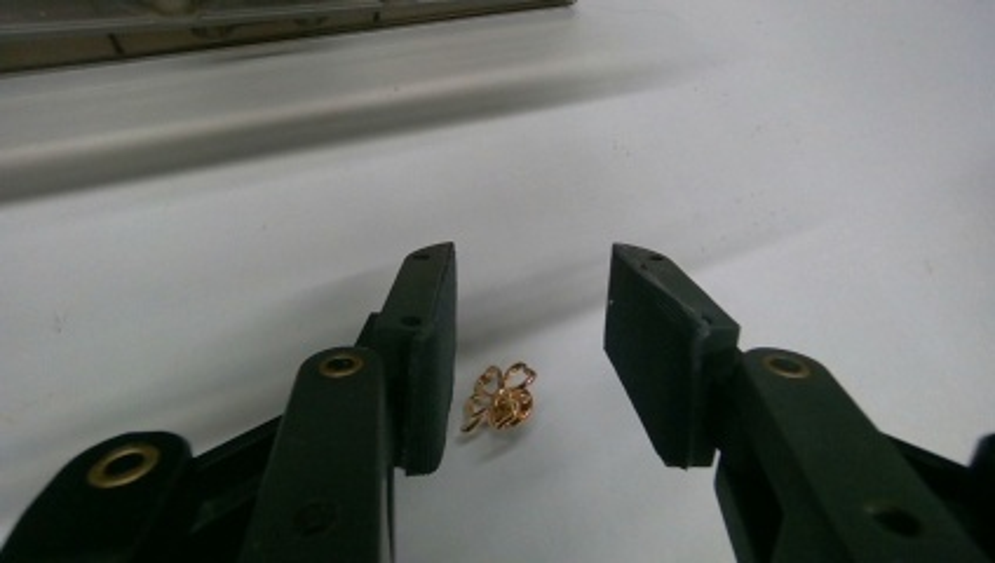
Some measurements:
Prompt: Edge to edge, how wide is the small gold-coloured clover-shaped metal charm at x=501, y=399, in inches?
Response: Approximately 0.6 in.

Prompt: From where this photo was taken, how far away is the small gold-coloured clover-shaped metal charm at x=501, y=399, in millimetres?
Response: Approximately 122 mm.

